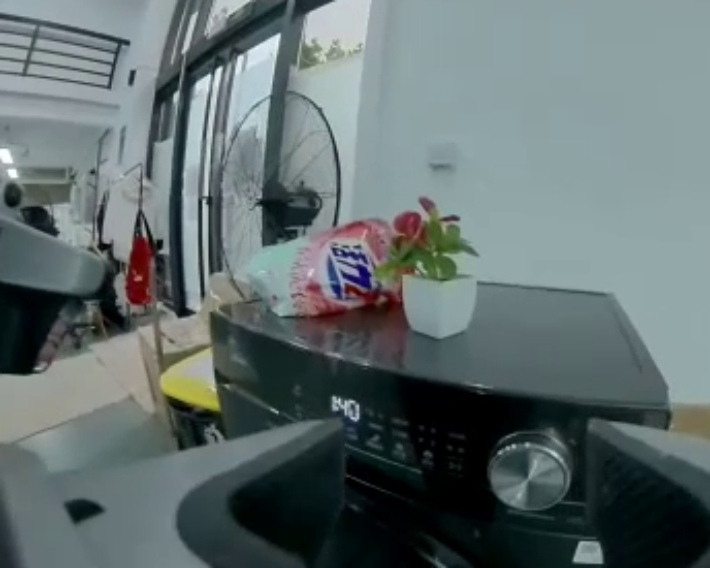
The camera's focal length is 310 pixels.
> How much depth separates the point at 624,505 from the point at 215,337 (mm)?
455 millimeters
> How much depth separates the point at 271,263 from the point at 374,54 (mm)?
620 millimeters
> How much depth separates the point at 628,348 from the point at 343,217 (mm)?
1036 millimeters
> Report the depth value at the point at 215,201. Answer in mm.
2462 millimeters
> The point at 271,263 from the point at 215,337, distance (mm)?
147 millimeters
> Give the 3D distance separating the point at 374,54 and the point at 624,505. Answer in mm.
1449 millimeters
